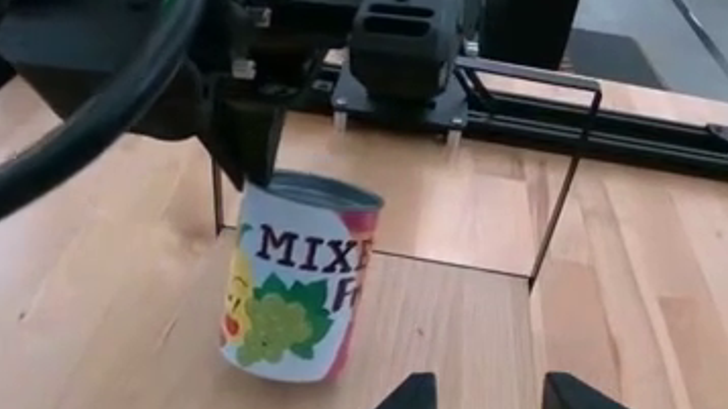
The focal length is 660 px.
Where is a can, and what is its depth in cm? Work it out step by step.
Pixel: (306, 228)
Opposite edges: (270, 379), (318, 177)
Size in the image = √((318 - 270)² + (379 - 177)²) = 208 px
Physical size ≈ 9.6 cm
Distance from the camera = focal length × physical size / size in the image = 660 × 9.6 / 208 = 30.5 cm
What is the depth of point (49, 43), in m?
0.17
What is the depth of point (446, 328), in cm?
38.0
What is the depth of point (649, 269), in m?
0.53
